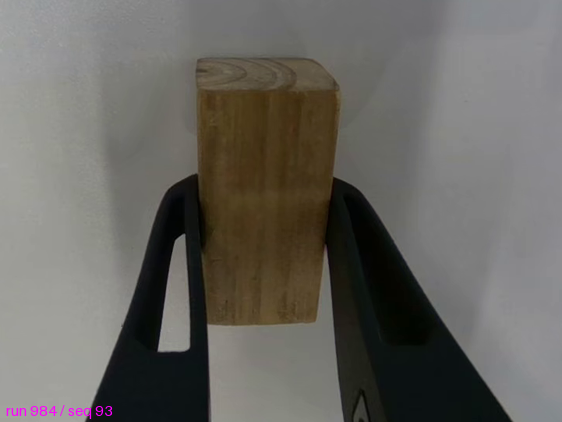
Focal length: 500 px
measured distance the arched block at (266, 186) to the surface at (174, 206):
2.0 cm
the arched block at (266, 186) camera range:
10.4 cm
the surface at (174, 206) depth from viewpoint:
10.7 cm
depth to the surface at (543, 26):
12.8 cm
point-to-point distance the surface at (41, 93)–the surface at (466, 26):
10.3 cm
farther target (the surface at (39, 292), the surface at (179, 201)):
the surface at (39, 292)
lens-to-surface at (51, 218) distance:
13.0 cm
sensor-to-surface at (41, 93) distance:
11.5 cm
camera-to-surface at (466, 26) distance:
12.5 cm
